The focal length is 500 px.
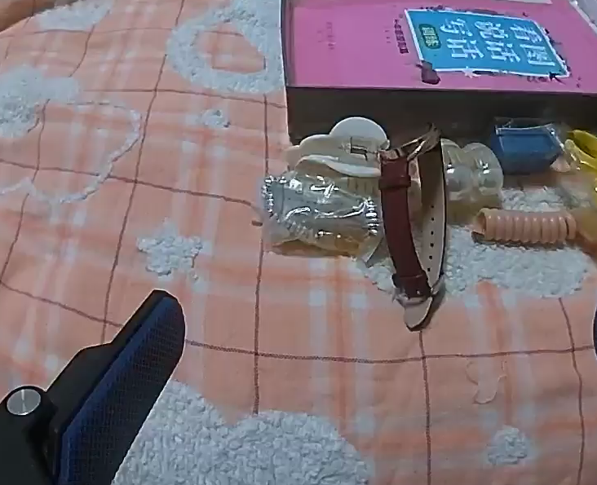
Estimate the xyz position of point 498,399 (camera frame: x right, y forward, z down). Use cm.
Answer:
(8.9, 21.2, 7.6)

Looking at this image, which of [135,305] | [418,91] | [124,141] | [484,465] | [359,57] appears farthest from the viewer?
[359,57]

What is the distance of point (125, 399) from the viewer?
9.1cm

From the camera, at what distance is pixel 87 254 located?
0.252 m

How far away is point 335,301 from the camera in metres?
0.242

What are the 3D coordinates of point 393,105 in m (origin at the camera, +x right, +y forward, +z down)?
(0.053, 0.271, -0.077)

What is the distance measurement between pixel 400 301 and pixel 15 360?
0.197m

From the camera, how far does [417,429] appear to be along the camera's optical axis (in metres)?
0.211

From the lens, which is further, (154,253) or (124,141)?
(124,141)

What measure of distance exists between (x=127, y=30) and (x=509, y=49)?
0.308m

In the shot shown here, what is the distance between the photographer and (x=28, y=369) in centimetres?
22.0

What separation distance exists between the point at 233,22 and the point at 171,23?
0.169ft

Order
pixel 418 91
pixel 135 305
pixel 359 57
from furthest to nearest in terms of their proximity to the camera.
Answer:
pixel 359 57, pixel 418 91, pixel 135 305

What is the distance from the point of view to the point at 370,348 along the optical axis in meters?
0.228

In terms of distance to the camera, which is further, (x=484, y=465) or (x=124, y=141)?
(x=124, y=141)

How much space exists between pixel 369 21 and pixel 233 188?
0.192m

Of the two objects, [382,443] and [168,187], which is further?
[168,187]

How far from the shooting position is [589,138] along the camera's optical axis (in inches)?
10.40

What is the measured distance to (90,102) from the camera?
309mm

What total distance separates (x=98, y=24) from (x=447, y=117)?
0.297 m

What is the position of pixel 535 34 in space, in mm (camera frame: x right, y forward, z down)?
(197, 361, -172)

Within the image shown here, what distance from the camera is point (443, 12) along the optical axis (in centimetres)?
37.3

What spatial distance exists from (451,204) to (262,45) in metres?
0.187
